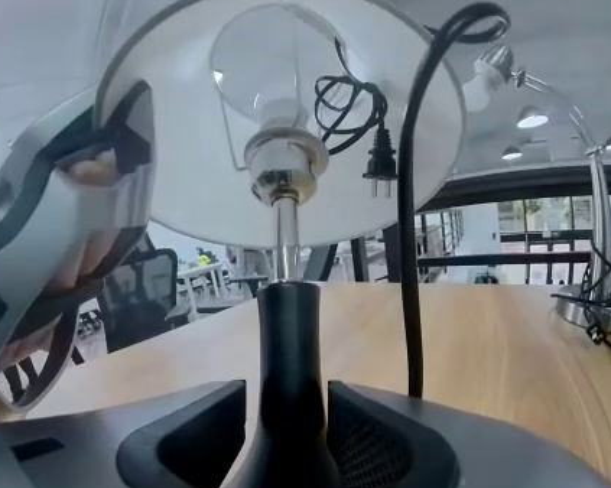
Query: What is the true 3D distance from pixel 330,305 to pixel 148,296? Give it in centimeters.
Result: 103.0 cm
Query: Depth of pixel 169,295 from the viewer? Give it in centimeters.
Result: 102.6 cm
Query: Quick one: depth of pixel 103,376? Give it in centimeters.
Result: 24.9 cm
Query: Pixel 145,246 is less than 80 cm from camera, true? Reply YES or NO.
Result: NO
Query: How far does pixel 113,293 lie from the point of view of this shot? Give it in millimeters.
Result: 897 mm
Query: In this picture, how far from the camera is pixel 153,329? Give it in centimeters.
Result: 95.7 cm
